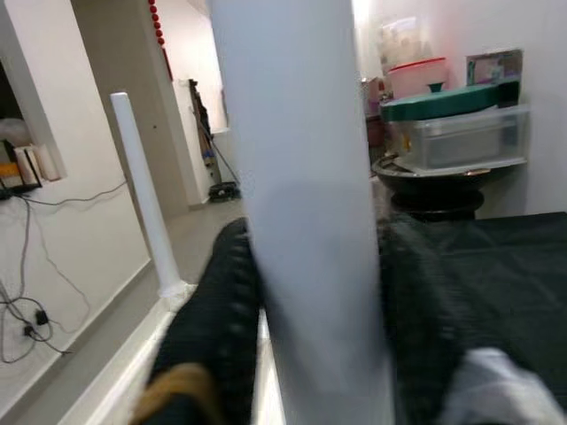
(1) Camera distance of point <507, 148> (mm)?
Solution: 960 mm.
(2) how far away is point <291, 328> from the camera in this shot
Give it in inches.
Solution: 3.2 in.
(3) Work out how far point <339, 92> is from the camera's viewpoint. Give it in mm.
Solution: 70 mm.
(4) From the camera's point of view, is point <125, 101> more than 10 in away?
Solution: Yep.
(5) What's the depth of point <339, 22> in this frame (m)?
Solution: 0.069 m.
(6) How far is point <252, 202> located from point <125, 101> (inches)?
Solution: 23.6 in.
